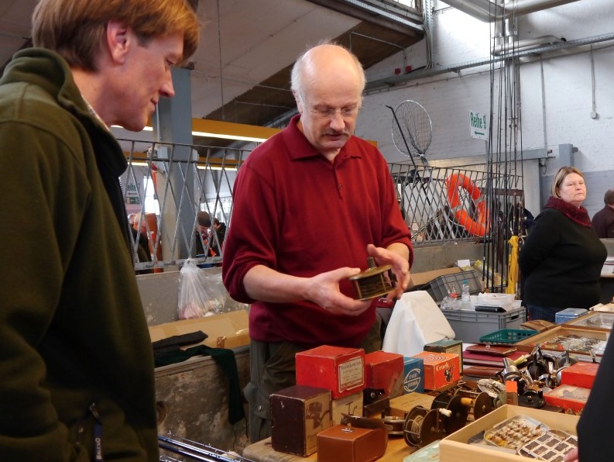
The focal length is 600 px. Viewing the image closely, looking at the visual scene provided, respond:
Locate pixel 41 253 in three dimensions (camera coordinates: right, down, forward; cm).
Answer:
(-31, 3, 69)

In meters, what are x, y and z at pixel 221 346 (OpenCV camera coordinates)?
(-0.42, 0.57, 2.99)

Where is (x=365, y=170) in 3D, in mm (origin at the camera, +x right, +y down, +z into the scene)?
(169, -173, 1737)

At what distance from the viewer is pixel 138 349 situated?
2.74 ft

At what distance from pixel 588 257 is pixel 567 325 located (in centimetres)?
130

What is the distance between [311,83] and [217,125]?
667cm

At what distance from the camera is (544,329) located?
88.4 inches

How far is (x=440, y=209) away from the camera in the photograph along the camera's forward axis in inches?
230

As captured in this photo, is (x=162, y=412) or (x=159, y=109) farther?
(x=159, y=109)

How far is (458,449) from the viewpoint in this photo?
3.26ft

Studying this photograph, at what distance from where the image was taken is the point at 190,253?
12.0ft

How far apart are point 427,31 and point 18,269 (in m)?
10.5

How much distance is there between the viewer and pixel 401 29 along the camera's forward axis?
33.6 ft

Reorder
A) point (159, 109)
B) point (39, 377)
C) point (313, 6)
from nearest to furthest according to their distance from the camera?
point (39, 377), point (159, 109), point (313, 6)

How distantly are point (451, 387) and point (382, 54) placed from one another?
33.3 ft

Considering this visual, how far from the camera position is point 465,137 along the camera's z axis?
32.3ft

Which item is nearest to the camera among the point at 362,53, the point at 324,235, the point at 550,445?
the point at 550,445

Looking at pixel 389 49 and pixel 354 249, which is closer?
pixel 354 249

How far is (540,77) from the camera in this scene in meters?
8.92

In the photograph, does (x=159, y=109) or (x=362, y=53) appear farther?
(x=362, y=53)

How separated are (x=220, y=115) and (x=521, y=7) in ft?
18.4

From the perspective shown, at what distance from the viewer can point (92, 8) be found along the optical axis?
830 millimetres

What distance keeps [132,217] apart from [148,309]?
2.34 meters
